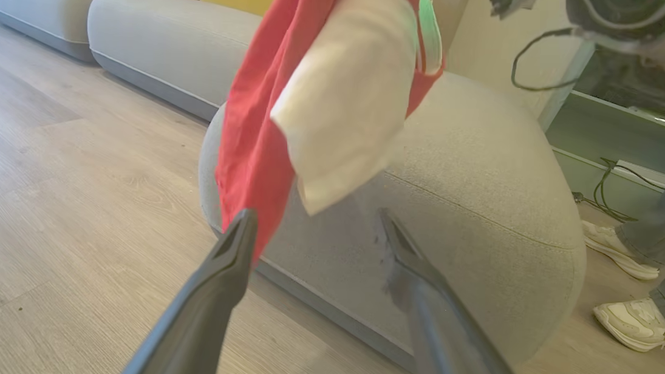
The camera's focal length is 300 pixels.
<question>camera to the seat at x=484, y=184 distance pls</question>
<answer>~35.5 centimetres</answer>
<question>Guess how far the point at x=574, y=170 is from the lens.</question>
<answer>~174.7 centimetres</answer>
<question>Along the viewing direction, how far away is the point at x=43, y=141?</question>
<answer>~82.0 centimetres</answer>
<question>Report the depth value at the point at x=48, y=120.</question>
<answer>~91.8 centimetres</answer>
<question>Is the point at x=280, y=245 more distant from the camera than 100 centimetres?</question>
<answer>no</answer>
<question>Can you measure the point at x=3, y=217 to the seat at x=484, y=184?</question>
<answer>~89.7 centimetres</answer>
